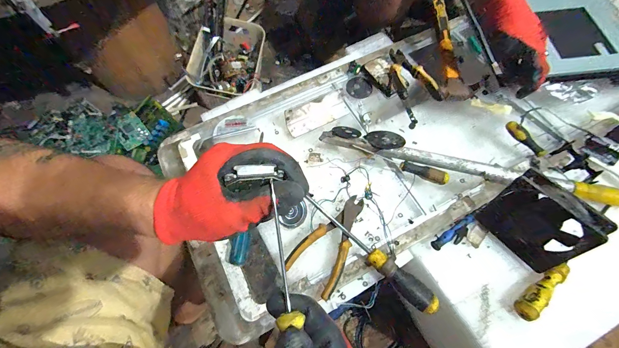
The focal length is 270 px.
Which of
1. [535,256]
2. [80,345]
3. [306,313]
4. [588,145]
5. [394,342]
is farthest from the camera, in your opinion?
[394,342]

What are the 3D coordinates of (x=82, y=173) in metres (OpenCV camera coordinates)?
(-0.208, 0.000, 0.242)

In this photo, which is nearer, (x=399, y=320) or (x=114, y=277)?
(x=114, y=277)

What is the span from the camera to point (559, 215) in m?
0.386

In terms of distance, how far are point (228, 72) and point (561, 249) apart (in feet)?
2.852

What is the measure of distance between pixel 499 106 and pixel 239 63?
27.85 inches

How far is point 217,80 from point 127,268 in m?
0.657

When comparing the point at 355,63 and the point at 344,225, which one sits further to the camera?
the point at 355,63

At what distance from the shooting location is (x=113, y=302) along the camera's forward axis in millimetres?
320

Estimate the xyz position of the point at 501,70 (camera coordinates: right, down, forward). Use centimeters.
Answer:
(42.5, -22.9, 58.6)

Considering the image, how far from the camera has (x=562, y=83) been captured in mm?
564

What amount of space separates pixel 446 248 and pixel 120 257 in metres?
0.486

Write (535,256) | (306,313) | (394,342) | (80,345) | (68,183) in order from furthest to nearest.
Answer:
(394,342), (535,256), (80,345), (68,183), (306,313)

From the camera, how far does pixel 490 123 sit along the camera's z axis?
56.0 cm

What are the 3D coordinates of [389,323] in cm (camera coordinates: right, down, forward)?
(19.2, 35.7, 63.2)

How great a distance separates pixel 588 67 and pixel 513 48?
0.562 ft

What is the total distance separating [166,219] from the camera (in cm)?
23.1

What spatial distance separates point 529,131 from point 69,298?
0.776 meters

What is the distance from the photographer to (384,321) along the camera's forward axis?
637mm

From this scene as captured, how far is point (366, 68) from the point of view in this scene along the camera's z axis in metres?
0.573

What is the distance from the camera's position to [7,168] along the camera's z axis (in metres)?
0.228

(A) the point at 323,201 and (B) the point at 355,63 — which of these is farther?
(B) the point at 355,63

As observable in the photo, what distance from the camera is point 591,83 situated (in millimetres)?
561
